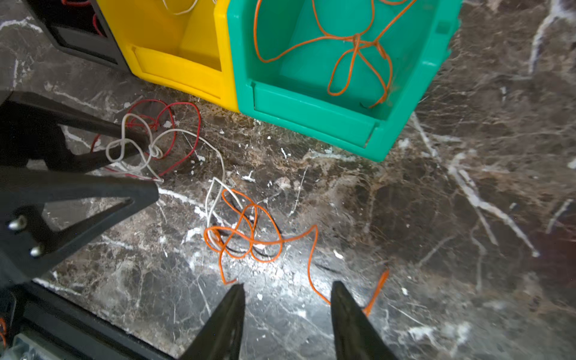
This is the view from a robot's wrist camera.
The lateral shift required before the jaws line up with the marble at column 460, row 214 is 5.3 inches right.
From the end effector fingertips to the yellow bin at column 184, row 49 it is 9.7 inches.
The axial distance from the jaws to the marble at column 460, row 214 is 2.7 inches.
